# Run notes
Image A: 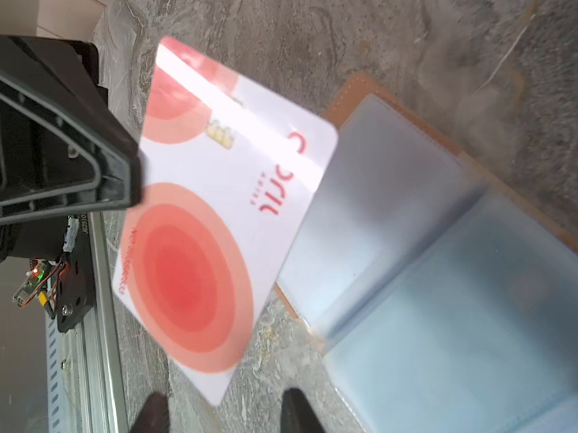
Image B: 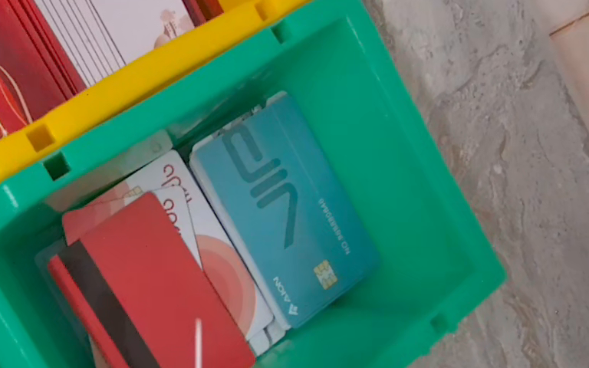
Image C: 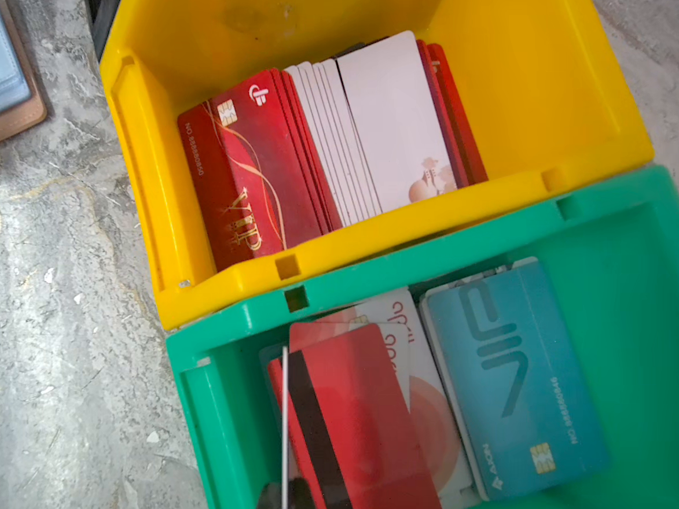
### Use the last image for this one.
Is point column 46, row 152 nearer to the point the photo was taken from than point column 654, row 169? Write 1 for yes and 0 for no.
0

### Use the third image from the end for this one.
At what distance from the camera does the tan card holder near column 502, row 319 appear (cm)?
15

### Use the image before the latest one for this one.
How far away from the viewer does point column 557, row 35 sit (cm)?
38

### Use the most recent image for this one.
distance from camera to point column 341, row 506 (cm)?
16

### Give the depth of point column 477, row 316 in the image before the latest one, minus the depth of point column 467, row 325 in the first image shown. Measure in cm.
15

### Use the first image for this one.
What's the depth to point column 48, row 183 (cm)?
14

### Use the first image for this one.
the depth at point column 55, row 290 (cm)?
39

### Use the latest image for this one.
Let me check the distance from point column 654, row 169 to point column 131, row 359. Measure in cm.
22

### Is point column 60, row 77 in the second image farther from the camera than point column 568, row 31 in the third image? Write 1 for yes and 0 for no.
1

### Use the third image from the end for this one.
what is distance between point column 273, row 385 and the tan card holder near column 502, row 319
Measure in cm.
12

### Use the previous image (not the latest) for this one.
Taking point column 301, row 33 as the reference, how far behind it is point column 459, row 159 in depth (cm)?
12

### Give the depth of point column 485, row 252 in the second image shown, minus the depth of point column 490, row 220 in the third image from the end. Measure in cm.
5

